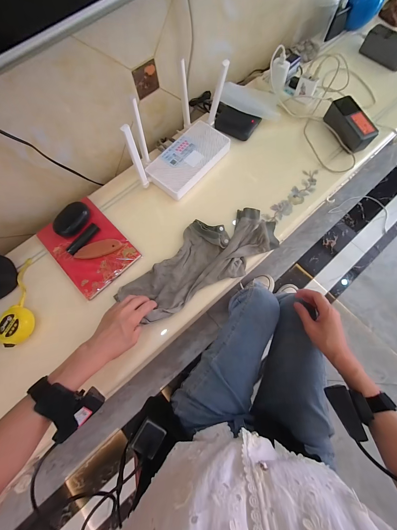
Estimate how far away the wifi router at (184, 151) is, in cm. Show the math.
Opposite edges: (180, 61), (179, 199)
Actual size ≈ 30.5 cm
Apparent size = sqrt((180 - 179)^2 + (199 - 61)^2) = 138 px
Focal length ≈ 220 px
Distance from the camera = focal length * actual size / apparent size = 220 * 30.5 / 138 = 48.6 cm
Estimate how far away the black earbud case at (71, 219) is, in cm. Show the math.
Opposite edges: (86, 204), (57, 234)
Actual size ≈ 9.4 cm
Apparent size = sqrt((86 - 57)^2 + (234 - 204)^2) = 42 px
Distance from the camera = focal length * actual size / apparent size = 220 * 9.4 / 42 = 49.2 cm
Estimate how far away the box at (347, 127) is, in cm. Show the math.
Opposite edges: (331, 102), (368, 144)
Actual size ≈ 14.2 cm
Apparent size = sqrt((368 - 331)^2 + (144 - 102)^2) = 56 px
Distance from the camera = focal length * actual size / apparent size = 220 * 14.2 / 56 = 55.8 cm
